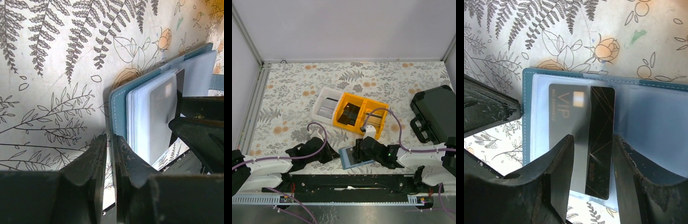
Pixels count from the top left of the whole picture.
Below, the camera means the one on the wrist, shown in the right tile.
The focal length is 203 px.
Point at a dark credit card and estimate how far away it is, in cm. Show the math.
Pixel: (601, 140)
Edges: (597, 197), (603, 86)
Apparent span = sqrt((603 - 597)^2 + (197 - 86)^2) = 111 px
Real span ≈ 8.5 cm
Distance = focal length * real span / apparent span = 203 * 8.5 / 111 = 15.5 cm
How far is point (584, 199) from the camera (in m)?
0.17
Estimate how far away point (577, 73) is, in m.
0.16
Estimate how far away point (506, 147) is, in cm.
20.6
